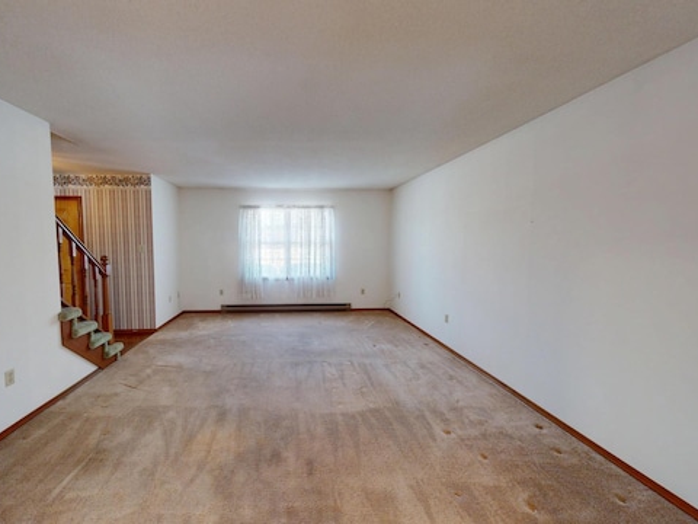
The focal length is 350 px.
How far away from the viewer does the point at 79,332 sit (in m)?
2.88

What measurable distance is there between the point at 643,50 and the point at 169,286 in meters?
5.75

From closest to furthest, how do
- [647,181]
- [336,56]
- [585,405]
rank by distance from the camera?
1. [336,56]
2. [647,181]
3. [585,405]

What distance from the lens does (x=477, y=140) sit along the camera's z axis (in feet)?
11.4

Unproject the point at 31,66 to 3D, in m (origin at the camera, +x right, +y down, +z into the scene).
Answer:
(-1.75, -1.08, 1.73)

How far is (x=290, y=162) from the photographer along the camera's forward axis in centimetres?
401

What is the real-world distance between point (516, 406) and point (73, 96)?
3.94 metres

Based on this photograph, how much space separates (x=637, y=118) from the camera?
2193mm

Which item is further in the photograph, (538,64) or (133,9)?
(538,64)

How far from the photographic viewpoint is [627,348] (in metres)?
2.25

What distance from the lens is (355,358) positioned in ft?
13.2

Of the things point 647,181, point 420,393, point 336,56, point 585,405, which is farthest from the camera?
point 420,393

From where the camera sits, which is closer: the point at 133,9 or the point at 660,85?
the point at 133,9

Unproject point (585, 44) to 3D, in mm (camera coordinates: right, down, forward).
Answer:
(1115, -1050, 1878)

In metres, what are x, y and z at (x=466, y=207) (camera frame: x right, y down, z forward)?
(1.22, -0.59, 4.02)

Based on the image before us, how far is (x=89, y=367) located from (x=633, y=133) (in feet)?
14.9

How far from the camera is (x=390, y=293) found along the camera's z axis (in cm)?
672

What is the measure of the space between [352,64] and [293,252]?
4.63 meters

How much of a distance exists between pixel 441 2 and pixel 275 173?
347 cm

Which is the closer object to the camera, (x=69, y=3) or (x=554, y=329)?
(x=69, y=3)

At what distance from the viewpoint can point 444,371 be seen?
3723mm

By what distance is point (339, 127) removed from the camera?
2.88 m

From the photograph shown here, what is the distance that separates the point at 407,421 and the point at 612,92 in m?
2.47
